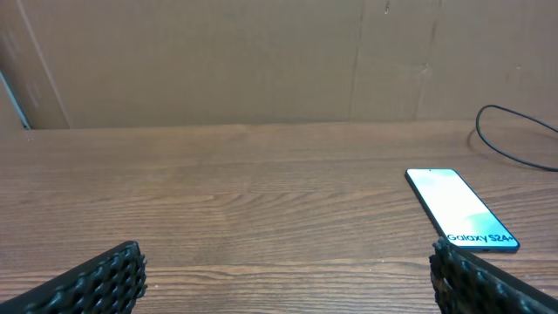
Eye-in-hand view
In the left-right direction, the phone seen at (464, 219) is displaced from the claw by 221 mm right.
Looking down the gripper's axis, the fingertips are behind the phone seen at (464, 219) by 200 mm.
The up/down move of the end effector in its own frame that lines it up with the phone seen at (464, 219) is 142 mm down.
